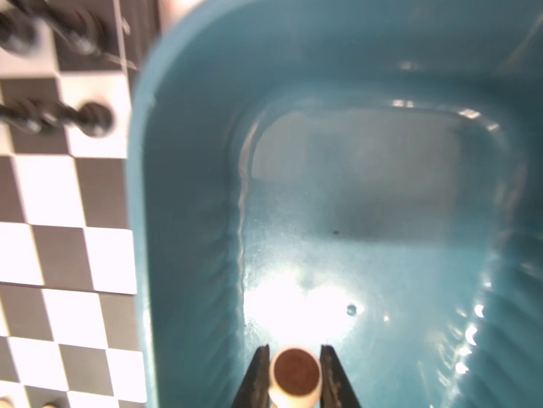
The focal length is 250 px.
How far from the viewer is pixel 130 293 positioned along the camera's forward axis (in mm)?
150

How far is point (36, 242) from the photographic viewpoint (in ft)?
0.52

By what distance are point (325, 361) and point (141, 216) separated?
0.233 ft

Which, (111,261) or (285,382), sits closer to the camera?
(285,382)

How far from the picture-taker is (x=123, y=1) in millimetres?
121

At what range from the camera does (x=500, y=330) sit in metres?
0.12

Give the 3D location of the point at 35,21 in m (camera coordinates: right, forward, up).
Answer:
(-0.109, 0.132, 0.079)

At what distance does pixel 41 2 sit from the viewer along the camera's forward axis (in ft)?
0.37

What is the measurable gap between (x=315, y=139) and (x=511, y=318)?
13.0 centimetres

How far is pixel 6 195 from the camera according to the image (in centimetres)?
15.5

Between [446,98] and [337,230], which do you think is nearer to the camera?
[446,98]

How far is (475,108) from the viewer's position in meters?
0.10

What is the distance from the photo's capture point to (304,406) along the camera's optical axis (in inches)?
2.43

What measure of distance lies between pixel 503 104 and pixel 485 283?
8.3cm

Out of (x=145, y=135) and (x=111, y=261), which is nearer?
(x=145, y=135)

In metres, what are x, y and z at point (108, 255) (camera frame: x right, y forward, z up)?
(-0.091, 0.148, -0.028)

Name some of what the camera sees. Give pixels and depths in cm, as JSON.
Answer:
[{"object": "white chessman", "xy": [295, 377], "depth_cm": 7.0}]
